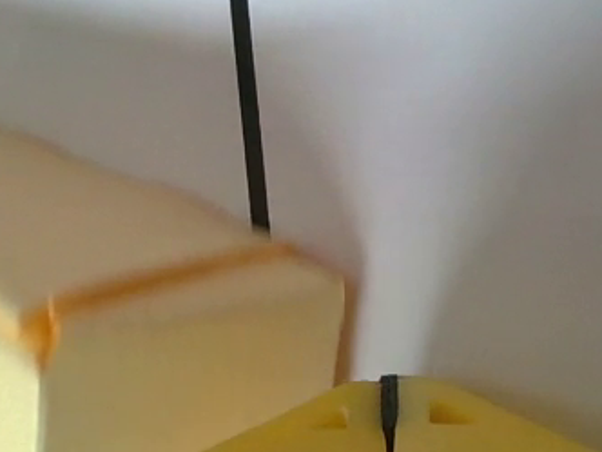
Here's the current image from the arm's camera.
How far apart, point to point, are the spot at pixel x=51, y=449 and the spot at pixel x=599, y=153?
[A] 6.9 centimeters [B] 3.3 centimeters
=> A
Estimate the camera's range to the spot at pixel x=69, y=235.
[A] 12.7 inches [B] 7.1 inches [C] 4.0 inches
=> C
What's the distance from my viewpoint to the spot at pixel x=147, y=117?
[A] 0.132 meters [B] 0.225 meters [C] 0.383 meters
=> A
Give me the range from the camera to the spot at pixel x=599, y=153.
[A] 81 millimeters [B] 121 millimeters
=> A
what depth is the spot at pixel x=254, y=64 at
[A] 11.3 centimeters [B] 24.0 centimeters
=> A
